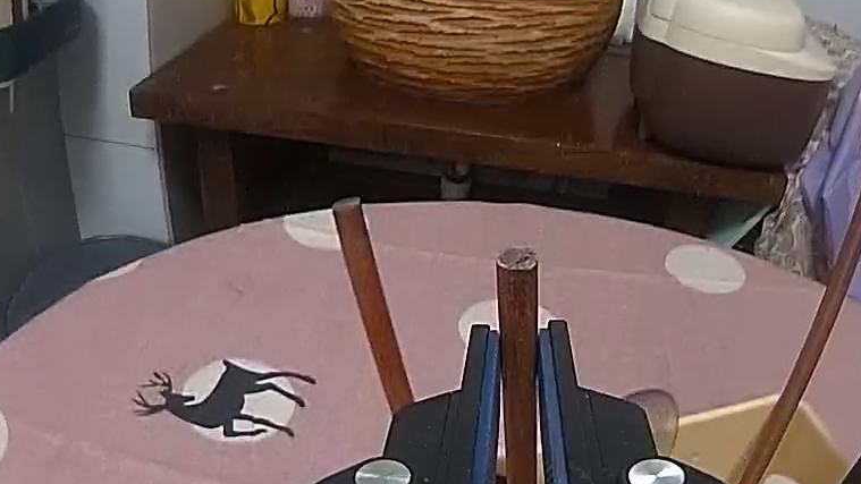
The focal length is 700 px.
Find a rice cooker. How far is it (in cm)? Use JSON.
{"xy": [728, 53], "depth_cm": 66.9}
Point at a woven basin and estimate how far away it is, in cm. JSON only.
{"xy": [479, 14], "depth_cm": 72.1}
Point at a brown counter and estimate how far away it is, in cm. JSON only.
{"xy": [292, 99], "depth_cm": 76.0}
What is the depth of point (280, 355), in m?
0.415
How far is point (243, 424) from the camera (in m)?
0.359
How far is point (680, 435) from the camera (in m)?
0.216
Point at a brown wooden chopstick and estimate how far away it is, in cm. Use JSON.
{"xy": [518, 314], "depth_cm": 11.5}
